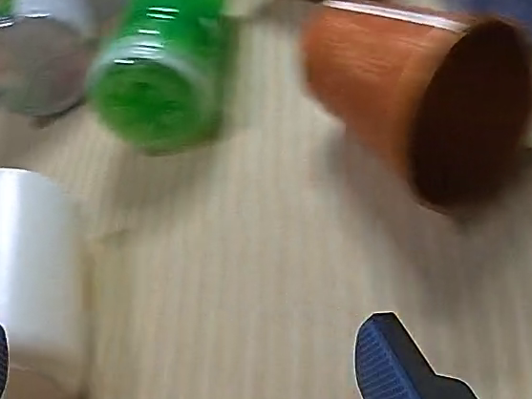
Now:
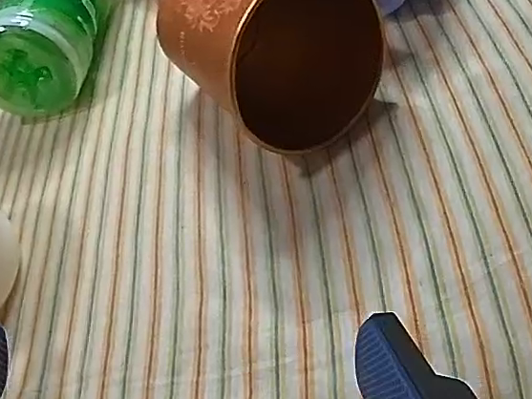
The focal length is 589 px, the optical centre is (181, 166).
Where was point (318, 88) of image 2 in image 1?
[470, 134]
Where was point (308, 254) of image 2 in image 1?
[466, 317]
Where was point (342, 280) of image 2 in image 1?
[501, 346]
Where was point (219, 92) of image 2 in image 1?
[374, 140]
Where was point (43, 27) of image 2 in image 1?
[170, 59]
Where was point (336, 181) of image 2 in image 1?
[493, 239]
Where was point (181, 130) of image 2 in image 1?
[325, 172]
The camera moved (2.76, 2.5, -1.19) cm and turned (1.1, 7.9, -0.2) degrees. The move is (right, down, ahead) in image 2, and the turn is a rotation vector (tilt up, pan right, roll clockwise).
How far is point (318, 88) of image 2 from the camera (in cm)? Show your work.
Same point in image 1: (470, 134)
Lens distortion: too large to triangulate
Estimated depth ≈ 24.4 cm
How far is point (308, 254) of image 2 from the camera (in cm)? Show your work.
Same point in image 1: (466, 317)
Lens distortion: too large to triangulate
Estimated depth ≈ 20.5 cm
